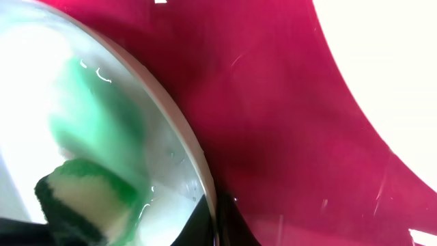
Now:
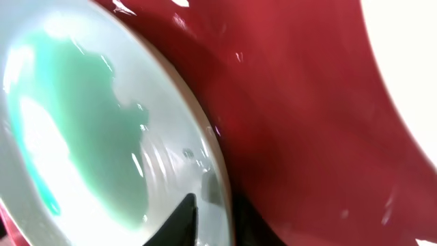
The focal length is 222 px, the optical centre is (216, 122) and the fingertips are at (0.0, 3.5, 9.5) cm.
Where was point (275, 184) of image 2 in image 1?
[254, 175]
